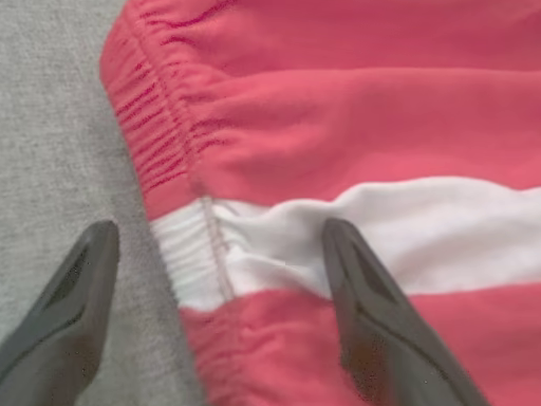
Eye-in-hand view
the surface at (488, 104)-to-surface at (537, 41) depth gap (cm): 2.2
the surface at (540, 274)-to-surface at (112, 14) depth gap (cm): 5.0
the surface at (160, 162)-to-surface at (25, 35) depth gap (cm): 3.1
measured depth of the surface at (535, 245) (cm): 11.4
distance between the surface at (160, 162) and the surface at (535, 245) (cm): 8.1
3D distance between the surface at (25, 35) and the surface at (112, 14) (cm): 3.1
